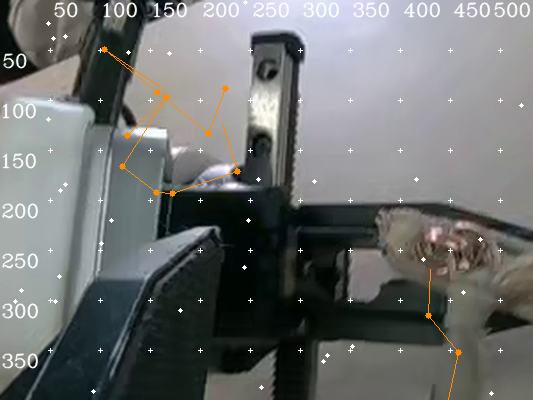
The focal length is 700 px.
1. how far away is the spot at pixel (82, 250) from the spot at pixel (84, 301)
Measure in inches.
2.5
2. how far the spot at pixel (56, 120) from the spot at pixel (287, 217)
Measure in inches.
2.1
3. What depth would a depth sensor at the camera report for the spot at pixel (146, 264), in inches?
3.4
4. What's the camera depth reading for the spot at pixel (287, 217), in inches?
6.4
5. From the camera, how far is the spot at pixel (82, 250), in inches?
5.4
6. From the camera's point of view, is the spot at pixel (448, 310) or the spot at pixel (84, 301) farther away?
spot at pixel (448, 310)
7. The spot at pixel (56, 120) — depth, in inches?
5.5
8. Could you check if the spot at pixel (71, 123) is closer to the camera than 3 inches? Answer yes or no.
no
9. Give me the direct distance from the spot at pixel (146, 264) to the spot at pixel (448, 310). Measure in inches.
3.3
